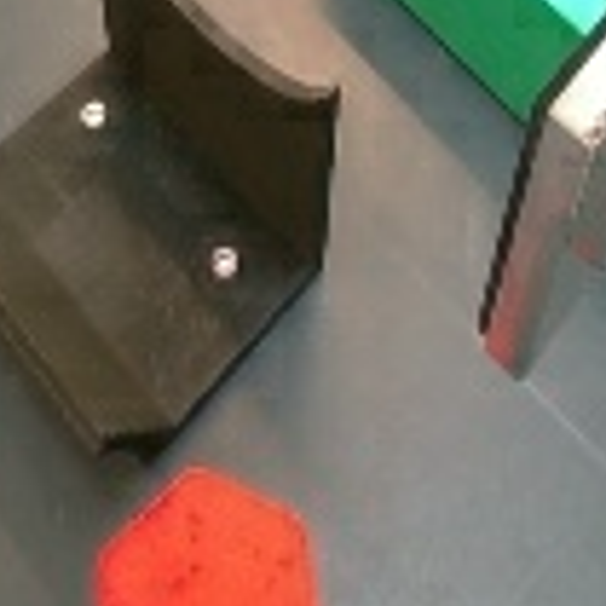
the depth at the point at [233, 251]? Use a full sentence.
From the viewpoint of this photo, the point at [233, 251] is 33.7 centimeters away.
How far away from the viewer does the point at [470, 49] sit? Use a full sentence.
Measured from the camera, the point at [470, 49] is 38.1 centimeters away.
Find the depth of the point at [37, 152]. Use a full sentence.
The point at [37, 152] has a depth from the camera of 35.1 centimeters.
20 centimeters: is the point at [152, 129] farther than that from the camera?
yes
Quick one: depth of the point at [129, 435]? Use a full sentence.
The camera is separated from the point at [129, 435] by 28.3 centimeters.
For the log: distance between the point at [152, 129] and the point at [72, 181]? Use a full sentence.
Going straight from the point at [152, 129] to the point at [72, 181] covers 3.6 centimeters.
